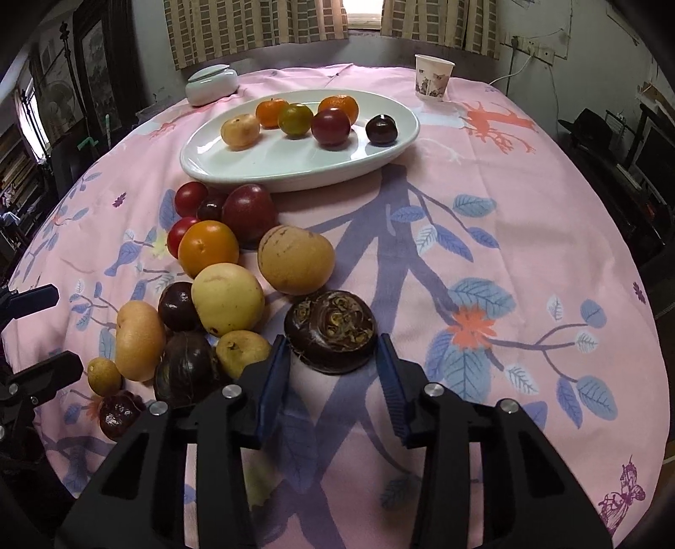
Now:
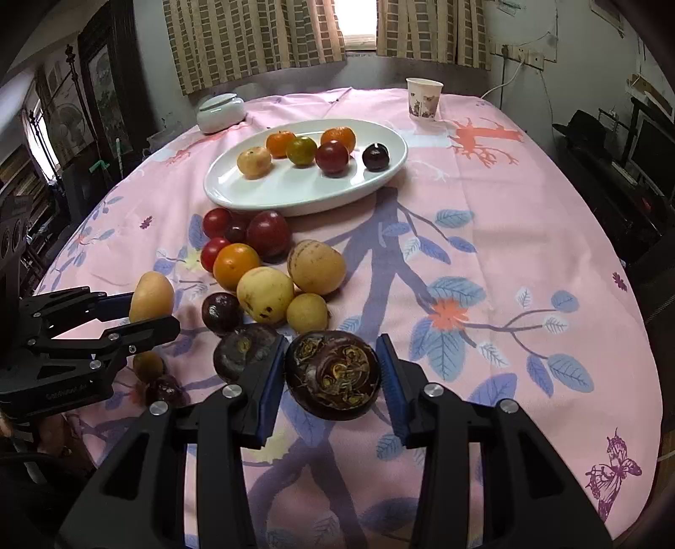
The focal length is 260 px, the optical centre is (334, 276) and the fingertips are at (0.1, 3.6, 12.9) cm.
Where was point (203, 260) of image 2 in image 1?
[169, 242]
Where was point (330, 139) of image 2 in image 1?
[329, 107]
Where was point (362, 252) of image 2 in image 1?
[365, 240]
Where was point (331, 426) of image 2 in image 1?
[326, 465]
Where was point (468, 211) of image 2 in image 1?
[489, 199]
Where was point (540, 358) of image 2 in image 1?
[569, 381]
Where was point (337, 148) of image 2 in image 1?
[337, 117]
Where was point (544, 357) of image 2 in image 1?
[573, 379]
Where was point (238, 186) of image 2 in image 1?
[220, 157]
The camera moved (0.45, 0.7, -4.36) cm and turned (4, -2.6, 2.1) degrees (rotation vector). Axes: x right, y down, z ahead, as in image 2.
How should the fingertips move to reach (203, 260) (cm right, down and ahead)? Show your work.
Match in image 1: (169, 242)
Lens distortion: too large to triangulate
Depth by eye ≈ 20.7 cm
Right of the camera ≈ -11.5 cm
Down from the camera ≈ -1.4 cm
From the fingertips = (right, down, depth) − fingertips = (-11.5, -1.4, 20.7) − (0.1, 3.6, 12.9) = (-11.6, -5.0, 7.8) cm
Between the fingers? no
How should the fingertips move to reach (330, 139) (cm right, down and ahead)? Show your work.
Match in image 1: (329, 107)
Lens distortion: too large to triangulate
Depth by eye ≈ 29.5 cm
Right of the camera ≈ -0.4 cm
Down from the camera ≈ -17.1 cm
From the fingertips = (right, down, depth) − fingertips = (-0.4, -17.1, 29.5) − (0.1, 3.6, 12.9) = (-0.5, -20.7, 16.6) cm
Between the fingers? no
